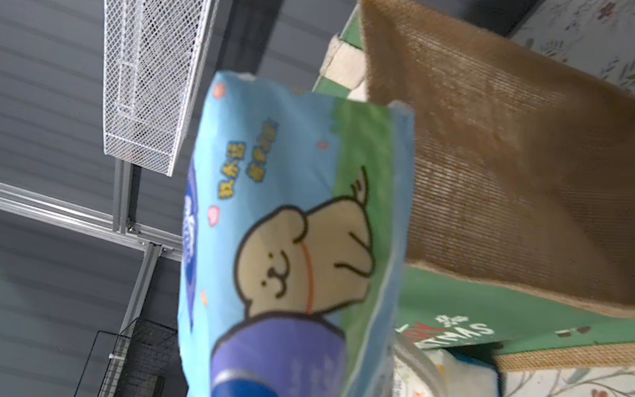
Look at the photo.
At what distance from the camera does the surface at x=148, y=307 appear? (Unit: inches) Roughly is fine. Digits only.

37

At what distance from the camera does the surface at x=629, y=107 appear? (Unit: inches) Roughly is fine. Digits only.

13

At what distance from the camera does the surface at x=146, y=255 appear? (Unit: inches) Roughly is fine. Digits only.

38

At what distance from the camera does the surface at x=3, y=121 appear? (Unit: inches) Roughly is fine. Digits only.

29

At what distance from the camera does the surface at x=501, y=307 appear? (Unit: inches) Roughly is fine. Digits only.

10

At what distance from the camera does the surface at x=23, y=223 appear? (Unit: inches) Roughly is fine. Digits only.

36

